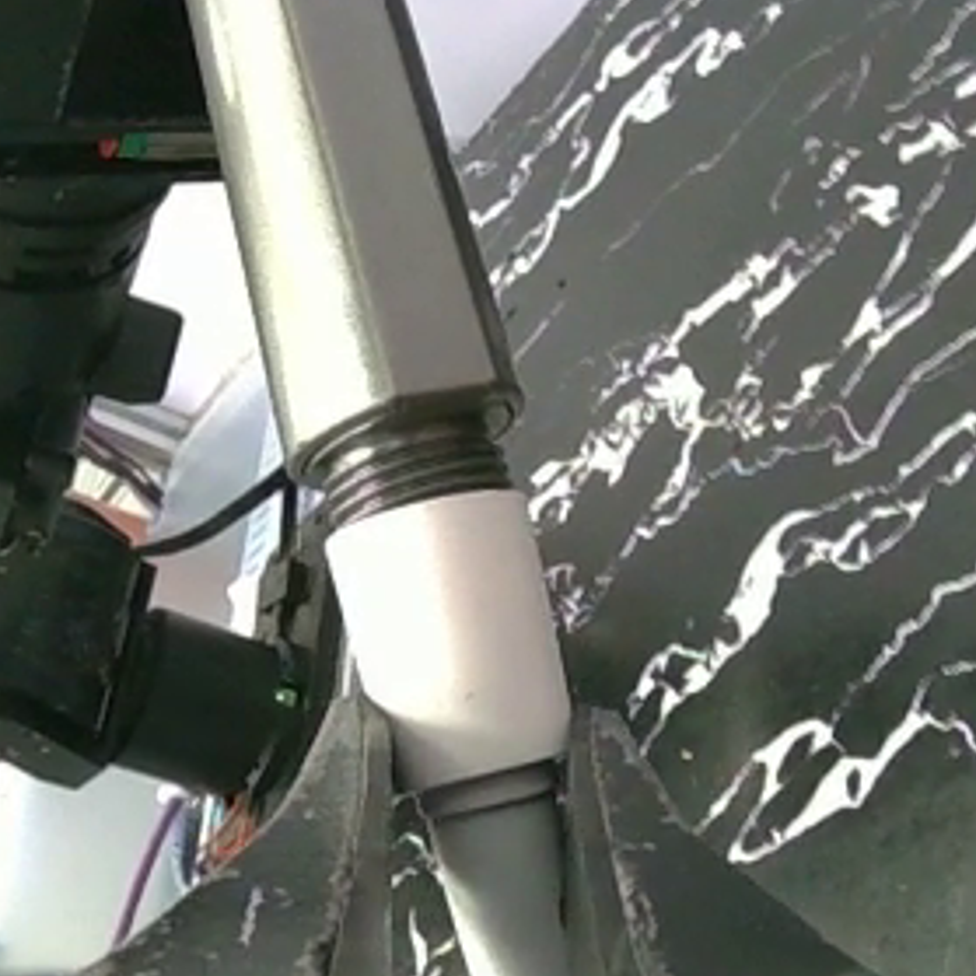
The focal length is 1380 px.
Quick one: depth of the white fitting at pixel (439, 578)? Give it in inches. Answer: 5.1 inches
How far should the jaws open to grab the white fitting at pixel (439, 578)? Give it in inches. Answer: 0.8 inches
